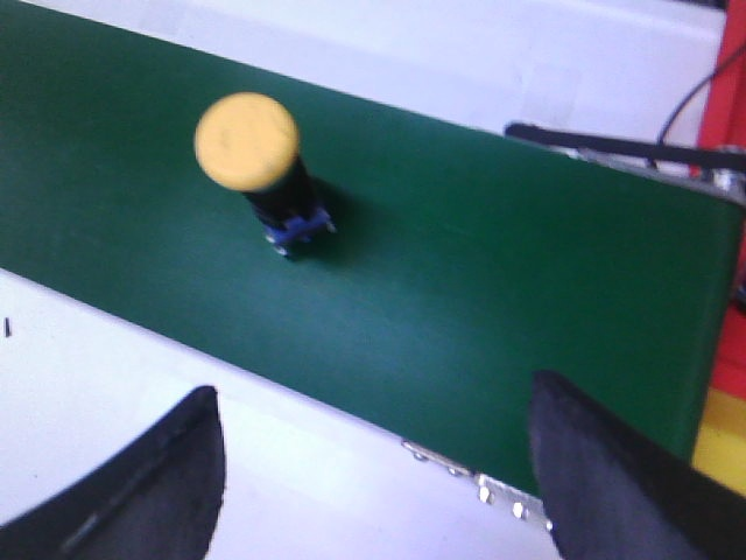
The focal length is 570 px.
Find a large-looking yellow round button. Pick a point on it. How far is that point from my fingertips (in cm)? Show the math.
Where the fingertips would meet: at (383, 424), depth: about 11.7 cm
Large-looking yellow round button: at (247, 137), depth: about 19.7 cm
Ahead = object depth - fingertip depth = 19.7 - 11.7 = 8.0 cm
Right of the fingertips: about -4.4 cm
Down from the fingertips: about -7.6 cm
Straight-line distance = sqrt(ahead^2 + right^2 + down^2) = sqrt(8.0^2 + (-4.4)^2 + (-7.6)^2) = 11.9 cm
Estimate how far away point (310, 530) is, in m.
0.304
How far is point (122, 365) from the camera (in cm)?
34.3
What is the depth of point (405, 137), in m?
0.286
